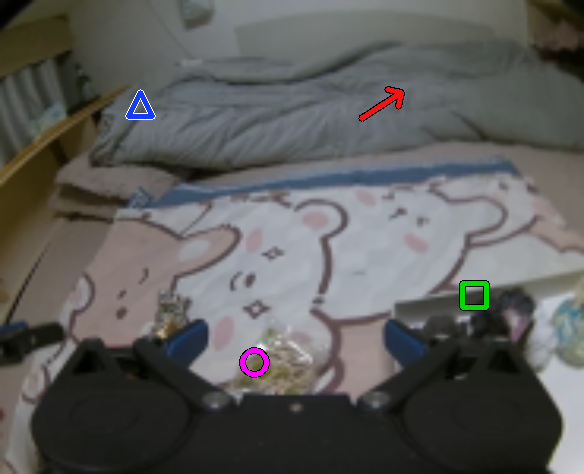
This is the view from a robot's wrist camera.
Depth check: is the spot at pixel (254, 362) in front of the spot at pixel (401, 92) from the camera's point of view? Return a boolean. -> true
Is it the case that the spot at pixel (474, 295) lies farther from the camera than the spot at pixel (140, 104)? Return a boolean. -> false
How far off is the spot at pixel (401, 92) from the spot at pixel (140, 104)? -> 71.7 centimetres
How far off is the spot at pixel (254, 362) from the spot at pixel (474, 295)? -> 24.9 centimetres
